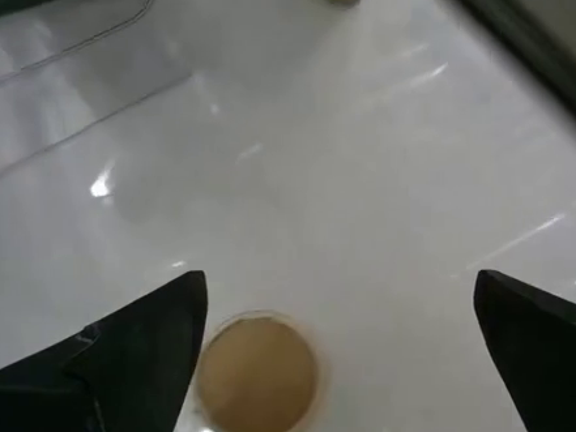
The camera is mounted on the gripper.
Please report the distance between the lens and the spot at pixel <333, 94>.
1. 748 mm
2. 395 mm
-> 2
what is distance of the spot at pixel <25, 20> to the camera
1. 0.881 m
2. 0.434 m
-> 2
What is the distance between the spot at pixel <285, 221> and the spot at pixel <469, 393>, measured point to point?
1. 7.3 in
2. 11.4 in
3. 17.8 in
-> 1
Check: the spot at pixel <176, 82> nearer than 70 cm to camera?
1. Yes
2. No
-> 1
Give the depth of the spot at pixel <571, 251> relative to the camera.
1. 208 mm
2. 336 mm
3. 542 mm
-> 2
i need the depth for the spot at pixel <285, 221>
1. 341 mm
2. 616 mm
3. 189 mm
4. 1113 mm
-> 1
